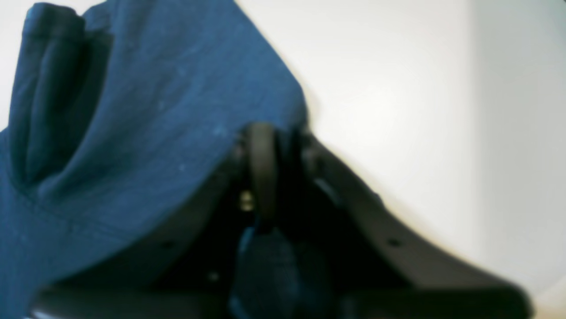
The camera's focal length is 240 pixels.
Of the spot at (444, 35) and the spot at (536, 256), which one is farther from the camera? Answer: The more distant is the spot at (444, 35).
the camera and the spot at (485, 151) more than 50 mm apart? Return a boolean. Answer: true
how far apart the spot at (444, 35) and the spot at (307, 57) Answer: Estimated: 70 mm.
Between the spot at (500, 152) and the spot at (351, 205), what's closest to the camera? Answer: Pretty sure it's the spot at (351, 205).
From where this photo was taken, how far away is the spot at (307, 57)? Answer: Around 124 mm.
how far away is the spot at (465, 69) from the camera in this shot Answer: About 118 mm.
